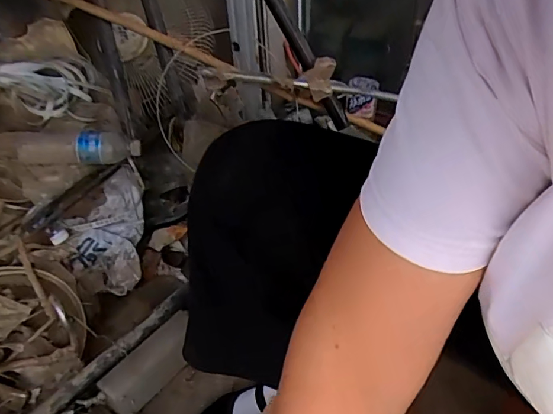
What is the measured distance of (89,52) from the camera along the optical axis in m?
1.047

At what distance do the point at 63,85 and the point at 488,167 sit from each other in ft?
2.952

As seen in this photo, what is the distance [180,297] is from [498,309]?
1.893ft

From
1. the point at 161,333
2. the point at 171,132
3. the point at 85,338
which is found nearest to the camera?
the point at 85,338

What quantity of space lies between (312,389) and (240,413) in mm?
469

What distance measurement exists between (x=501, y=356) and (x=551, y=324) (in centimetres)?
5.0

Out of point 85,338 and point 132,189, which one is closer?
point 85,338

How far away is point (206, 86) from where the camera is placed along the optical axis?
840 mm

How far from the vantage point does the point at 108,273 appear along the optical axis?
0.881 metres

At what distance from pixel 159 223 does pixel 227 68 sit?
36.2cm

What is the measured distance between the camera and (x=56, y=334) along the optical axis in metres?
0.730

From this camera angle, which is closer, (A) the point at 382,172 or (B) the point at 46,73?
(A) the point at 382,172

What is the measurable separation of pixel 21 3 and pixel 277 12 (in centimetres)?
53.1

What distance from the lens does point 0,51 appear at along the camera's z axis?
94.2cm

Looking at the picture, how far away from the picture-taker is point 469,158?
8.18 inches

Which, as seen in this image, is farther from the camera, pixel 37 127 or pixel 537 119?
pixel 37 127

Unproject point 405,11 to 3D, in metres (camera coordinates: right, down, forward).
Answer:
(0.344, -0.523, 1.237)

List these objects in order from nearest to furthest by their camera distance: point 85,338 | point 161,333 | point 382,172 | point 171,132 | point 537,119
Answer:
point 537,119, point 382,172, point 85,338, point 161,333, point 171,132

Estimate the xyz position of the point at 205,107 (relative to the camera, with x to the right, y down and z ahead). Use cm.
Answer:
(-17.0, -23.9, 110.9)

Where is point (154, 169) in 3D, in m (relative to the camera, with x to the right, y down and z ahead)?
(-0.281, -0.087, 1.065)

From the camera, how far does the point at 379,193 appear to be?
9.93 inches

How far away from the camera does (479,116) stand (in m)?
0.200

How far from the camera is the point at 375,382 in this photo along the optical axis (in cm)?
28.2
